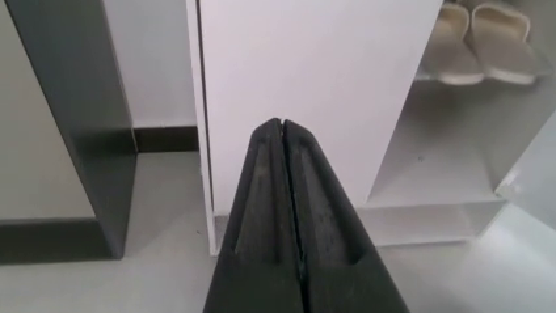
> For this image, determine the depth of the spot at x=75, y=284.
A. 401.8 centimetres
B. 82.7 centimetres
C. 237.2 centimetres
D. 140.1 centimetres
B. 82.7 centimetres
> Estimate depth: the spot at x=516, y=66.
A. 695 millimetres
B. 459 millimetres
A. 695 millimetres
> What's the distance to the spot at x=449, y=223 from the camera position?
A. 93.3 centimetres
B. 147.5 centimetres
A. 93.3 centimetres
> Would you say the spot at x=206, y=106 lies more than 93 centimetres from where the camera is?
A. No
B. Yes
A. No
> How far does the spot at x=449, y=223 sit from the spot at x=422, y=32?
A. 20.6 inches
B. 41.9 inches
A. 20.6 inches
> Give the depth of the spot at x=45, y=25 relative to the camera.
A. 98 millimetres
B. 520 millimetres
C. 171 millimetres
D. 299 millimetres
B. 520 millimetres
